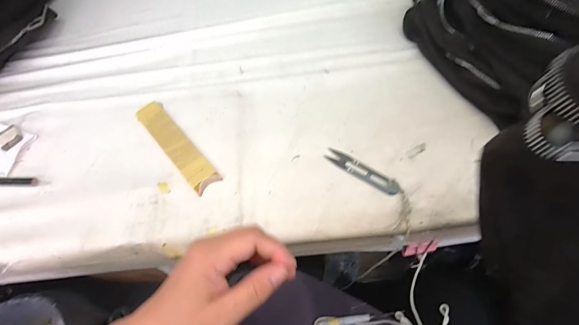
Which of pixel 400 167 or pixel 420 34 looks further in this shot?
pixel 420 34

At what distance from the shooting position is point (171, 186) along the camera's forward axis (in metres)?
0.38

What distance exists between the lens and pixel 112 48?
0.54 metres

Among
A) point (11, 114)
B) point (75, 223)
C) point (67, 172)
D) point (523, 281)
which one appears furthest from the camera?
point (11, 114)

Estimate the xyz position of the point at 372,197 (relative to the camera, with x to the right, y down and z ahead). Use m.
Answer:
(0.104, 0.044, 0.372)

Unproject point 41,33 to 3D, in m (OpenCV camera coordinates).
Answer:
(-0.457, -0.238, 0.551)

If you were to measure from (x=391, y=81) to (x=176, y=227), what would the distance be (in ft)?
1.25

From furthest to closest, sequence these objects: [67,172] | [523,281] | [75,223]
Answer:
[67,172] > [75,223] > [523,281]

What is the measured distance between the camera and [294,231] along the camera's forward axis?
355mm

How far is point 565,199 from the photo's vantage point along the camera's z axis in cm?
17.5

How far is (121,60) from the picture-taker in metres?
0.52

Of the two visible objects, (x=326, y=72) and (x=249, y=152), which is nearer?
(x=249, y=152)

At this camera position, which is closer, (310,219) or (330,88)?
(310,219)

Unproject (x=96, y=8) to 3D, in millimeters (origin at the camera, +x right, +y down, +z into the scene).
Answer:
(-389, -312, 604)

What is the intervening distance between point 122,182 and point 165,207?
0.228 ft

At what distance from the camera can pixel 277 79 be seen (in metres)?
0.49

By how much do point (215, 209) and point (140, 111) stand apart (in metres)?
0.20

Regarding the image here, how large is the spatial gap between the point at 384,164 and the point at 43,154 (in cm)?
47.2

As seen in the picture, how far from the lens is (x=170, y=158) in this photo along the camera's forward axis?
399mm

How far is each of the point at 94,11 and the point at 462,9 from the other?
671 millimetres

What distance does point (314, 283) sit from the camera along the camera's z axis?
48.4 centimetres

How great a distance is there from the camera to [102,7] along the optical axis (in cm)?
60.5

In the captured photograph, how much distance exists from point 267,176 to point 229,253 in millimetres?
174
